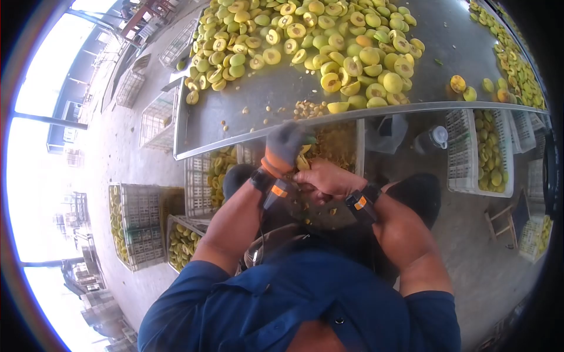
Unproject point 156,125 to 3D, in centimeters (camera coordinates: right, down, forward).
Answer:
(-106.6, -41.3, 122.0)

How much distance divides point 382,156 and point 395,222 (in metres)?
0.66

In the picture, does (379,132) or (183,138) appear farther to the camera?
(379,132)

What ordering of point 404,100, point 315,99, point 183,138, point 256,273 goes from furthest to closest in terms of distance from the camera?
point 183,138, point 315,99, point 404,100, point 256,273

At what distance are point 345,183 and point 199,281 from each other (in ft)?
1.01

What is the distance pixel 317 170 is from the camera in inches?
13.64

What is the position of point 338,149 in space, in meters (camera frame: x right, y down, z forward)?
(0.264, -0.119, 0.824)

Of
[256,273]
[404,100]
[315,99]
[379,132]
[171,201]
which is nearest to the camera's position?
[256,273]

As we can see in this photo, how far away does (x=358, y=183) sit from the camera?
340mm

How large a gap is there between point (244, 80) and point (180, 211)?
855 millimetres

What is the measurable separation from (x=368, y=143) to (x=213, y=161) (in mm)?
846

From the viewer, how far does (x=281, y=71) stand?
1.794ft

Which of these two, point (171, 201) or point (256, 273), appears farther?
point (171, 201)

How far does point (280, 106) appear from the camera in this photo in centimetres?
53.9

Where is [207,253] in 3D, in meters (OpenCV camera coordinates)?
(-0.146, 0.154, 0.306)

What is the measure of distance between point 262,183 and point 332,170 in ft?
0.48

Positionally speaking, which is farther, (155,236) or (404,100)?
(155,236)

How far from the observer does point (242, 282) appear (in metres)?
0.21

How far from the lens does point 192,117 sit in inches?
26.31

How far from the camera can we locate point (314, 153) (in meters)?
0.84

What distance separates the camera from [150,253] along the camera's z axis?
2.424 ft

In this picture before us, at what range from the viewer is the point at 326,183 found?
34.0cm

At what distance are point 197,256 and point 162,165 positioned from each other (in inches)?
49.51
